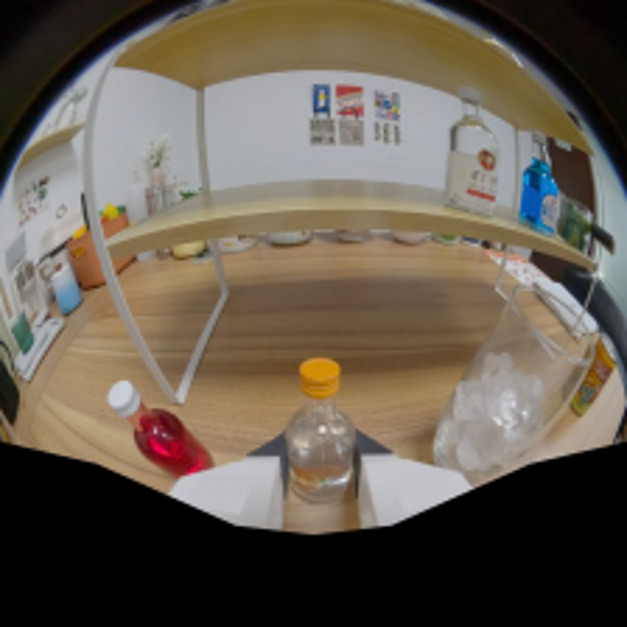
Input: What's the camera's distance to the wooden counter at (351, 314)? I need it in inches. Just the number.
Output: 12.1
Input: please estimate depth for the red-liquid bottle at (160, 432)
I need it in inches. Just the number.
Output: 4.1
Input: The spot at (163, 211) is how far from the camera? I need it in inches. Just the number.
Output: 6.7
